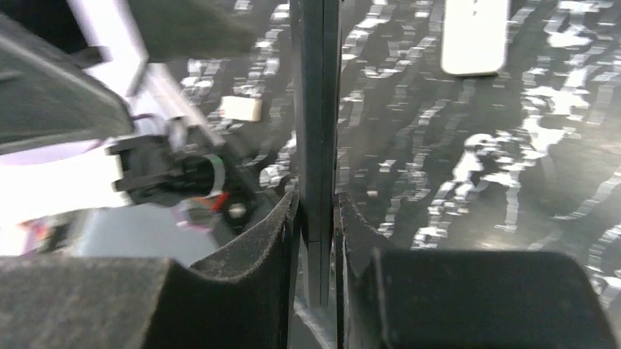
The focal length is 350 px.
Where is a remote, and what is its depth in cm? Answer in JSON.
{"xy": [476, 12], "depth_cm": 31.3}
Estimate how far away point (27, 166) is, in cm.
37.6
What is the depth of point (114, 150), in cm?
41.6
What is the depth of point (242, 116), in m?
0.50
